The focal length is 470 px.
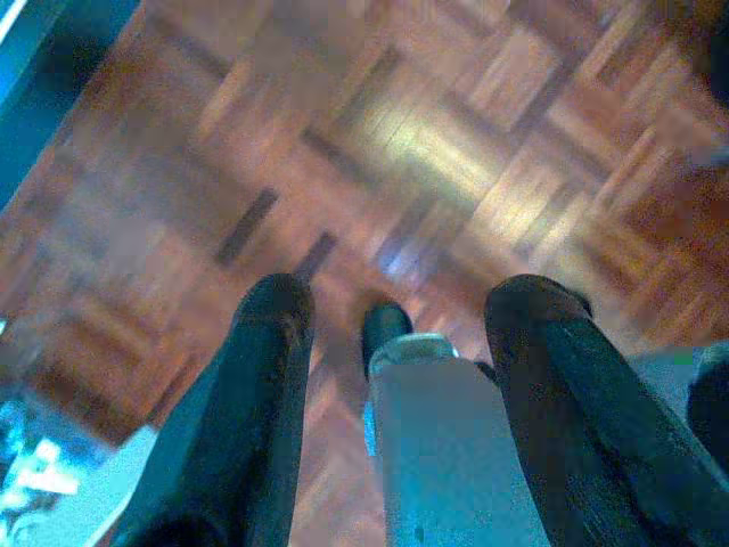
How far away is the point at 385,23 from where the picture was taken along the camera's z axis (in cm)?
62.1

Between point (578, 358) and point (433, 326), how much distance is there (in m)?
0.595

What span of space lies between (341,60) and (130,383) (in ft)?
1.758

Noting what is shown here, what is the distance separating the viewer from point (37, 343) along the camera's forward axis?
644 millimetres

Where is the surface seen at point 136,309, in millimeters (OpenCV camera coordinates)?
(-323, 50, 644)

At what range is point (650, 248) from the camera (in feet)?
2.153

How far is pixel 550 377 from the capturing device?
0.069m

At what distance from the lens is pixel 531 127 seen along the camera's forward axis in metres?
0.638

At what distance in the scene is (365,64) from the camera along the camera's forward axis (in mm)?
625

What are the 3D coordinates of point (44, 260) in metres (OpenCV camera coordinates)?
(-0.447, -0.018, 0.637)

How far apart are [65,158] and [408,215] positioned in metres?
0.476

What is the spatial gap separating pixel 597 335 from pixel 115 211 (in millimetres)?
686

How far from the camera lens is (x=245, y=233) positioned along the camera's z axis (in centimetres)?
63.8

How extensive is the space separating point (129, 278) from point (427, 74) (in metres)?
0.497

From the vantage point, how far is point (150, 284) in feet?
2.104

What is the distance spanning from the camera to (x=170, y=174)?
0.630 m

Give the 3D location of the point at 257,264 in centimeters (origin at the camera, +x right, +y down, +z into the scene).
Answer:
(-15.2, -1.2, 64.1)

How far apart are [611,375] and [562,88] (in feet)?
2.212
